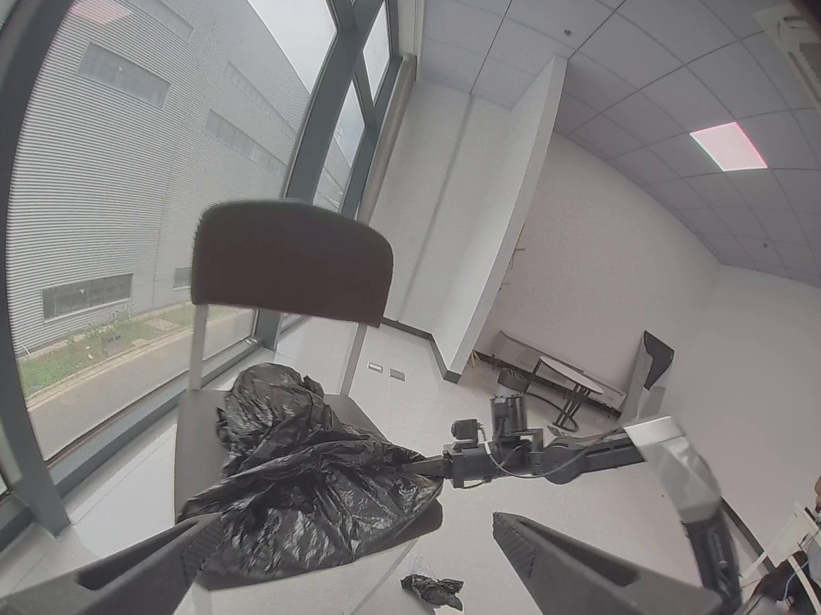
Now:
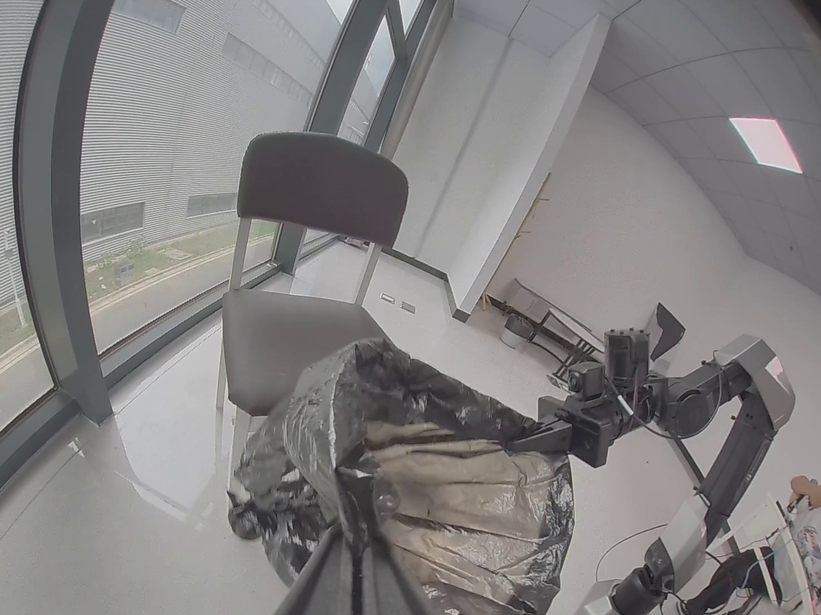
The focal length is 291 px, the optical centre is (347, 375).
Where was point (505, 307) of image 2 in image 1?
[494, 360]
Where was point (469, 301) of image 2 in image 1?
[459, 360]
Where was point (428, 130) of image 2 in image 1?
[402, 193]
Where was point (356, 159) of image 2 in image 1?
[326, 229]
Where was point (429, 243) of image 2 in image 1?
[412, 304]
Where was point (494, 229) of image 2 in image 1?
[477, 285]
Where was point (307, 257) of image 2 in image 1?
[289, 329]
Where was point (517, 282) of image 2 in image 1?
[502, 333]
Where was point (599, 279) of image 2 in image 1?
[584, 319]
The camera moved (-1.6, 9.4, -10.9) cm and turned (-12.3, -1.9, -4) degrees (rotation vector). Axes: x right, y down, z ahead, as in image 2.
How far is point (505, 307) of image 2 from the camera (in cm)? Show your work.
Same point in image 1: (494, 360)
Lens distortion: too large to triangulate
Estimated depth ≈ 307.0 cm
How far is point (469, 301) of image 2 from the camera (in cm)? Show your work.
Same point in image 1: (459, 360)
Lens distortion: small
Without the rotation = (459, 360) rotated by (12.3, 1.9, 4) degrees = (477, 304)
Disparity in x = 477 − 469 = 8 px, too small to triangulate
Estimated depth ≈ 227.3 cm
